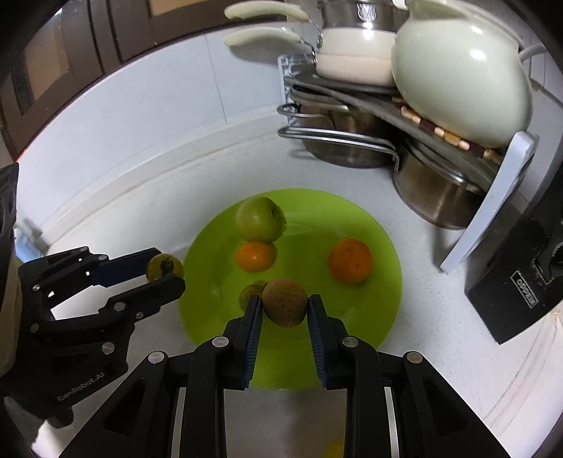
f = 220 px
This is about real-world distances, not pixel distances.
Q1. What's the spatial distance between the spot at (365, 361) and the spot at (235, 112)? Reply in plain English.
A1. The distance separating the spot at (365, 361) and the spot at (235, 112) is roughly 45.0 cm.

Q2. Say whether the spot at (235, 112) is located less than 80 cm from the camera that shot this. Write 1 for yes and 0 for no.
A2. 1

Q3. Measure the straight-line distance from the spot at (158, 280) to the spot at (391, 223). Reply in plain English.
A3. A string stretched from the spot at (158, 280) to the spot at (391, 223) would measure 25.0 cm.

Q4. In this picture, how far from the camera is the spot at (297, 270)? Reply in plain English.
A4. The distance from the camera to the spot at (297, 270) is 21.6 cm.

Q5. I want to know how far the spot at (146, 150) is from the spot at (297, 270). Reply in plain English.
A5. distance from the spot at (146, 150) to the spot at (297, 270) is roughly 38.3 cm

